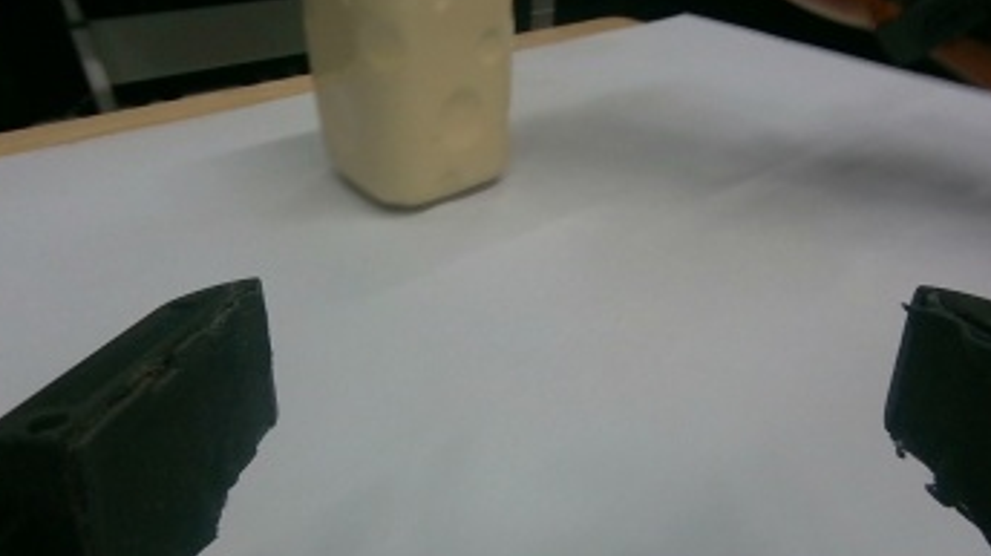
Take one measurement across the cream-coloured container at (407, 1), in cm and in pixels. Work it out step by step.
Real span ≈ 9.4 cm
Edge pixels: (315, 74), (508, 74)
Span in pixels = 508 - 315 = 193 px
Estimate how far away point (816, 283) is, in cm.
28.6
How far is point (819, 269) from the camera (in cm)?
29.6
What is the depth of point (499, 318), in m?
0.258
